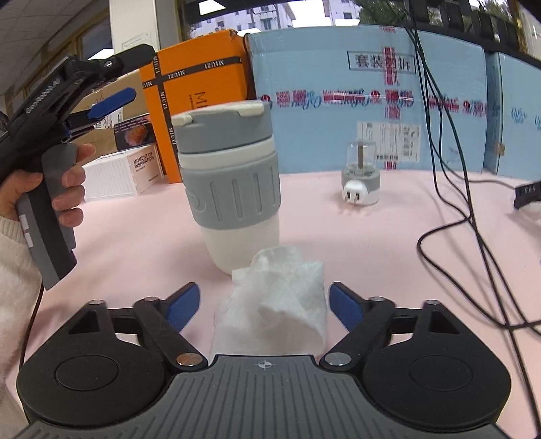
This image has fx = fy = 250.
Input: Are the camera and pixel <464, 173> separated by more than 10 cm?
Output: Yes.
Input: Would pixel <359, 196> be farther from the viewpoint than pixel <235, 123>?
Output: Yes.
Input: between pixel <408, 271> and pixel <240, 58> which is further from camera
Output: Pixel <240, 58>.
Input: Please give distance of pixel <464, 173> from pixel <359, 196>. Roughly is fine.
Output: Roughly 14 cm.
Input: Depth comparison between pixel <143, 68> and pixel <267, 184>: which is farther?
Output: Pixel <143, 68>.
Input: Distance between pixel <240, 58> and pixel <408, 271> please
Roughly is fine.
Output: Roughly 41 cm.
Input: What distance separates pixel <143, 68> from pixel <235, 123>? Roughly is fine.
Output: Roughly 39 cm.
